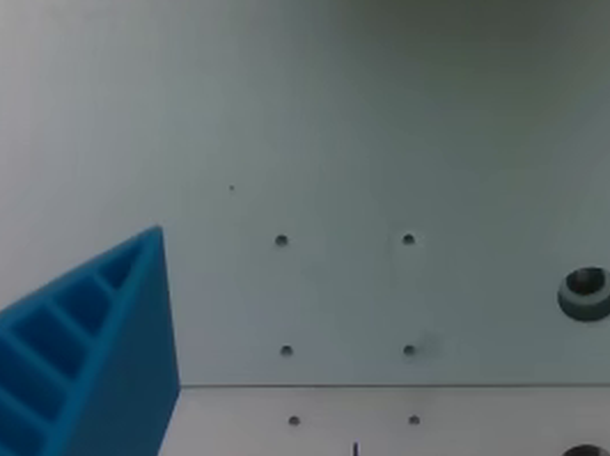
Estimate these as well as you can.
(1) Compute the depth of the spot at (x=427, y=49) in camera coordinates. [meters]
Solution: 0.365 meters.
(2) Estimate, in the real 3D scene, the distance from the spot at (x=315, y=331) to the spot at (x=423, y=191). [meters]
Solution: 0.053 meters.
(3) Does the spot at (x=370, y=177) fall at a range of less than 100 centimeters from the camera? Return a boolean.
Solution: True
